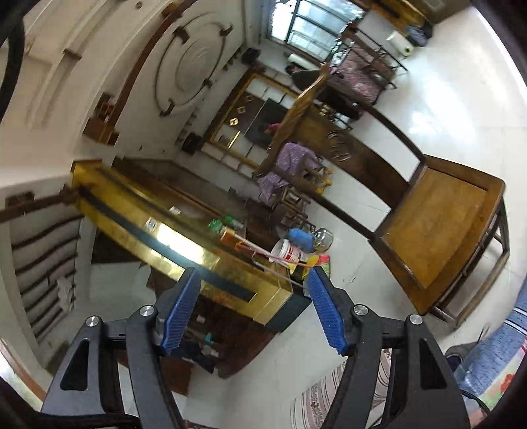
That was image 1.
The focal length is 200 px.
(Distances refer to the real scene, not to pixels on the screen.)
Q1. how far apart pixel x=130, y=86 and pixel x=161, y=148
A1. 1.69 m

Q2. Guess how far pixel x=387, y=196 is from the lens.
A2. 0.47 m

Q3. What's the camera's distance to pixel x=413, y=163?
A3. 1.00 m

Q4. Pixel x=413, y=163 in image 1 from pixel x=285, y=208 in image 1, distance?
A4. 1.74 m

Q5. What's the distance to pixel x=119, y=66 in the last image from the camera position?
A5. 1.07 m

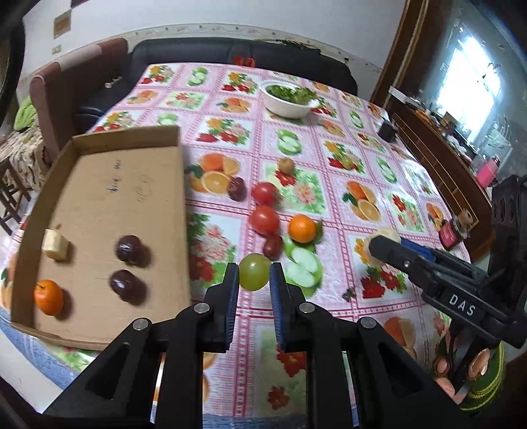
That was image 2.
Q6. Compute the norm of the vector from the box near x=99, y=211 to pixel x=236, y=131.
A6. 0.27 m

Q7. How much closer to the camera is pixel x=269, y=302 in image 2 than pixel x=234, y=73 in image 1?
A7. 3.21 m

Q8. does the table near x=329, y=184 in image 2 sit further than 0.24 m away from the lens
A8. Yes

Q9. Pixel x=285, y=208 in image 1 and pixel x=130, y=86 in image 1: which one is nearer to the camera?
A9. Pixel x=130, y=86 in image 1

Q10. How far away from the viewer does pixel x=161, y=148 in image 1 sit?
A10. 2.91 m

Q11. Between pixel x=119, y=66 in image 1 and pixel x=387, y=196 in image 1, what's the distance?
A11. 2.01 m

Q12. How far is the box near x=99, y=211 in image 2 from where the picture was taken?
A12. 0.20 m

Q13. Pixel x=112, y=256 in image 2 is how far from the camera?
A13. 0.17 m

